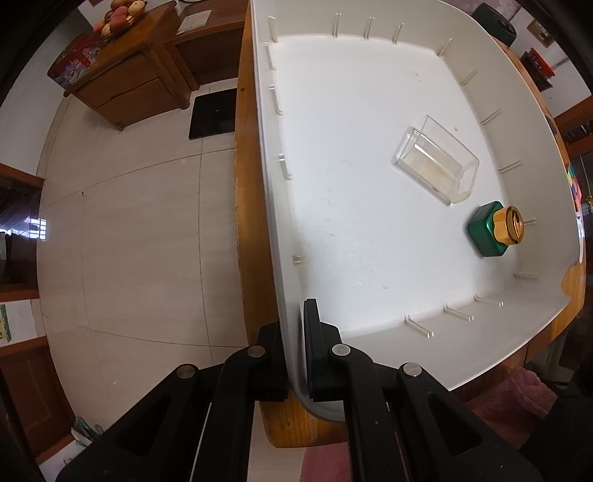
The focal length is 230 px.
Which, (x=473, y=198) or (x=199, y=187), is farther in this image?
(x=199, y=187)

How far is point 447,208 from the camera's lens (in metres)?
0.162

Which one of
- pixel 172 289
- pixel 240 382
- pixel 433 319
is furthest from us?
pixel 172 289

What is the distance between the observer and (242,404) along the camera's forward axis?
5.2 cm

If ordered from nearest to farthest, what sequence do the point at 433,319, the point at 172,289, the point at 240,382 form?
1. the point at 240,382
2. the point at 433,319
3. the point at 172,289

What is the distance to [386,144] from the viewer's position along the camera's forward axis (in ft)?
0.539

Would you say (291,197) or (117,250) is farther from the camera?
(117,250)

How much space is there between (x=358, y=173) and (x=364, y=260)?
0.065m

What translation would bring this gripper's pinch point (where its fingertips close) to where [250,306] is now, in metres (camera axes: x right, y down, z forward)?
(-0.033, 0.007, 0.027)

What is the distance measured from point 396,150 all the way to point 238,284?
73.7 cm

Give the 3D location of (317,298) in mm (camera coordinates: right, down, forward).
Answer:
(14, 35, 154)

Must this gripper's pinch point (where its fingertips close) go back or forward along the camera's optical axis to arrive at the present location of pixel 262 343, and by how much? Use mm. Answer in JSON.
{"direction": "back", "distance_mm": 45}

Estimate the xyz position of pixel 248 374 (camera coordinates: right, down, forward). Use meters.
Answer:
(-0.016, 0.041, 0.065)

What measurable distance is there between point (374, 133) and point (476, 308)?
0.570ft

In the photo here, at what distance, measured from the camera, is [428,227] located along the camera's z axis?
0.160m

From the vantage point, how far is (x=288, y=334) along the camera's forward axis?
0.259 ft

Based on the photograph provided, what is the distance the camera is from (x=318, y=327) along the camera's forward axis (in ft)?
0.301

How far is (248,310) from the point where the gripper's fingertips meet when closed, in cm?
4.6

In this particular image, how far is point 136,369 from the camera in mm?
770

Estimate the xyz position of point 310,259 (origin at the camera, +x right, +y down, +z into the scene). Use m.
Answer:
(0.009, 0.008, 0.156)

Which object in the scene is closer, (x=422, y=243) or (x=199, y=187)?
(x=422, y=243)

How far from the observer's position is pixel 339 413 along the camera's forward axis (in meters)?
0.077

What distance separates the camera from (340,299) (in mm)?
155

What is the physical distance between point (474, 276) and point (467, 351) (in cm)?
8.5

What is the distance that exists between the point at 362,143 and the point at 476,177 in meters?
0.124

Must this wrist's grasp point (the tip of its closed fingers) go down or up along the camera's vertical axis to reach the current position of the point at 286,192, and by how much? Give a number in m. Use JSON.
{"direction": "up", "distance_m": 0.073}

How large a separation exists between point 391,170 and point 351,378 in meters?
0.155
